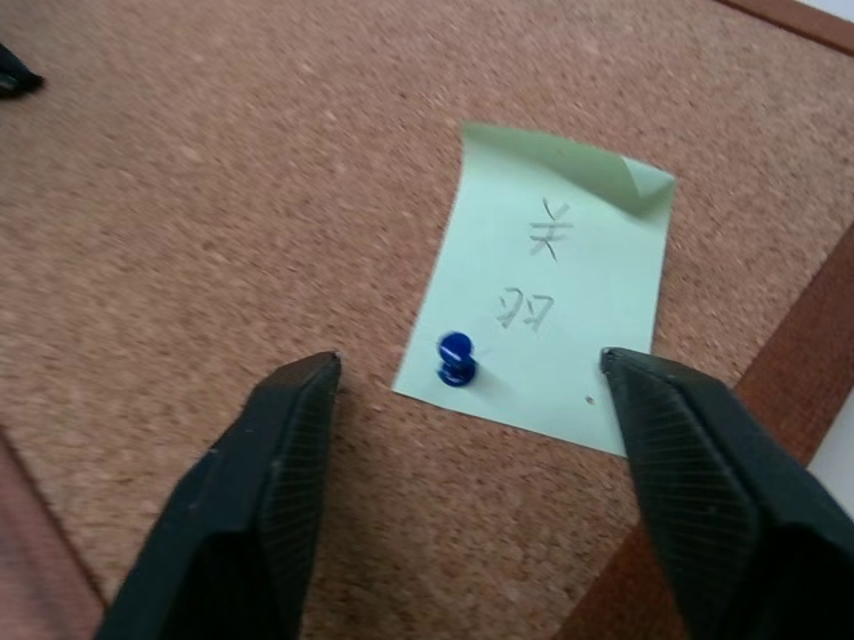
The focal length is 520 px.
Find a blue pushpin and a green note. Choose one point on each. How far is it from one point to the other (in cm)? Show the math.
Blue pushpin: at (454, 360), depth ≈ 10.3 cm
Green note: at (557, 315), depth ≈ 12.0 cm
Gap in the image plane ≈ 2.6 cm
Depth gap = 12.0 - 10.3 = 1.7 cm
Total distance = sqrt(gap in the image plane^2 + depth gap^2) = sqrt(2.6^2 + 1.7^2) = 3.1 cm
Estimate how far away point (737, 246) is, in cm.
13.3
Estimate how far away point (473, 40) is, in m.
0.180
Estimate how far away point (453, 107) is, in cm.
15.9
